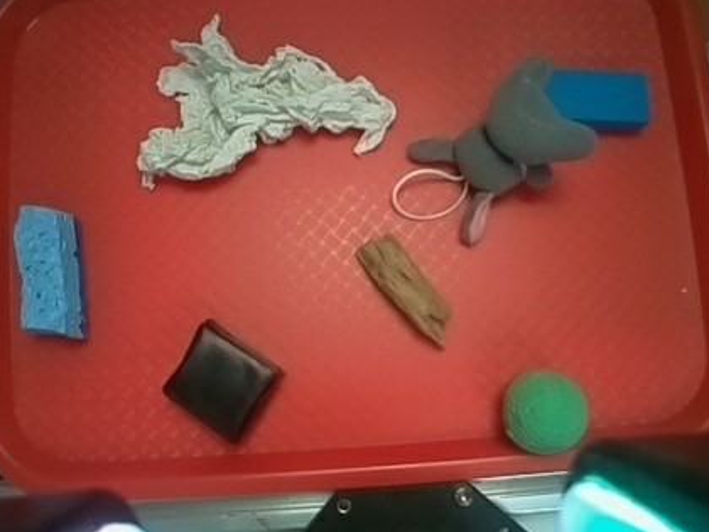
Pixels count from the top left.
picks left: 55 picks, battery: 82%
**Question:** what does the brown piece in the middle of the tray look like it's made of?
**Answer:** wood or bark, by the look of it

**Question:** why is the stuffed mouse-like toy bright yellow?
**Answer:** it isn't, it's grey.

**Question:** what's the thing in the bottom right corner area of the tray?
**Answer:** it's a round green ball with a textured surface.

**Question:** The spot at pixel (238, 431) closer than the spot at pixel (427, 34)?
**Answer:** yes

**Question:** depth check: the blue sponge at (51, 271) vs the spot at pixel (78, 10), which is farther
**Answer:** the spot at pixel (78, 10)

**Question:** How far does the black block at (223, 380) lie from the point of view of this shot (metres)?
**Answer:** around 0.262 m

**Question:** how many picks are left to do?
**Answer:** there are 55 picks left.

